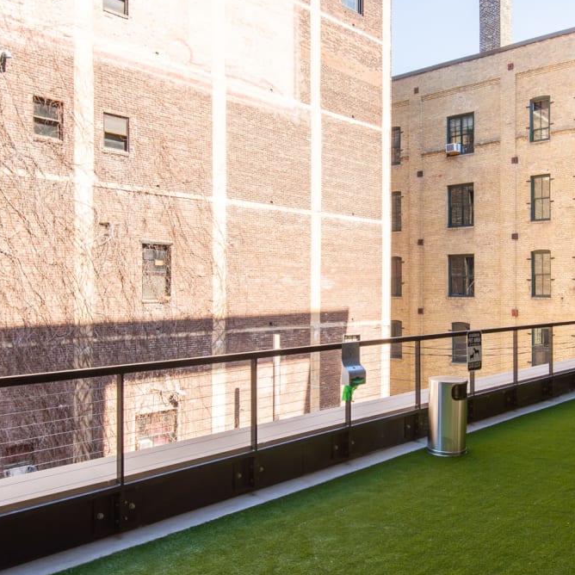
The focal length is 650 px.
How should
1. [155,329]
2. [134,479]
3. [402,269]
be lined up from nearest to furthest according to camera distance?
1. [134,479]
2. [155,329]
3. [402,269]

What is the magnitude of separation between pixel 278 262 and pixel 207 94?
5.08 meters

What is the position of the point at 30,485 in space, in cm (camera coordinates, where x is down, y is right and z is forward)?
(129, -166, 432)

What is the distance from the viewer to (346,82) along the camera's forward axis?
2144 centimetres

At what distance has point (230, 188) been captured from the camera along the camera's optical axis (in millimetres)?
17946

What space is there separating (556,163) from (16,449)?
1869 centimetres

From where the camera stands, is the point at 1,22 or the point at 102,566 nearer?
the point at 102,566

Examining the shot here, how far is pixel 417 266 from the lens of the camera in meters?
25.9

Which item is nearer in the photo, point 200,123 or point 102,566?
point 102,566

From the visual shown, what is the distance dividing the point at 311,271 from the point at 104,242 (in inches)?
271

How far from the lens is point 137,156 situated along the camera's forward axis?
52.3 feet

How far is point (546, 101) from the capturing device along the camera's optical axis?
73.6ft

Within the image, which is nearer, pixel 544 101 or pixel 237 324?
pixel 237 324

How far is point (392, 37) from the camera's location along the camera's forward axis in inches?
917

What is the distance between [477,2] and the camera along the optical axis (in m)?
24.9

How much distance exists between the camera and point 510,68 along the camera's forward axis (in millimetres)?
23071

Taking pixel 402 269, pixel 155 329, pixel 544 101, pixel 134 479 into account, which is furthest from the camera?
pixel 402 269

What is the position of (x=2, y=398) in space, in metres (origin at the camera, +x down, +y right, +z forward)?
(2.25, -5.80, 13.58)

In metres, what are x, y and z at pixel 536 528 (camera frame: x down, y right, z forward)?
(1.63, 1.69, 4.36)

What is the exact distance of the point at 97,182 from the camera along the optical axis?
15.2 metres

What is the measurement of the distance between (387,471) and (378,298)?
16.8 meters

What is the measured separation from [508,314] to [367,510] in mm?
19849

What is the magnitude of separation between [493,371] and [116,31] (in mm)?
16435
